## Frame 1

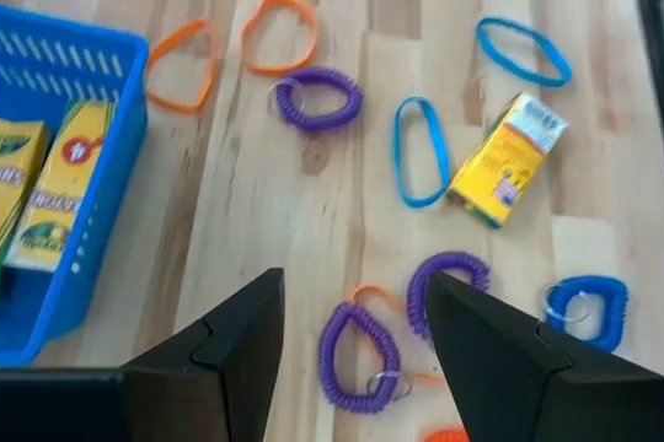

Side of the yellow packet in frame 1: left.
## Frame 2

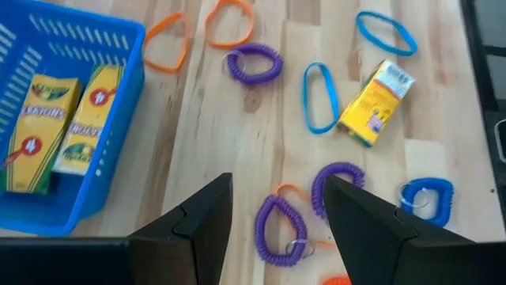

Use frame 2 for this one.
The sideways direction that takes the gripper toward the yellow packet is left.
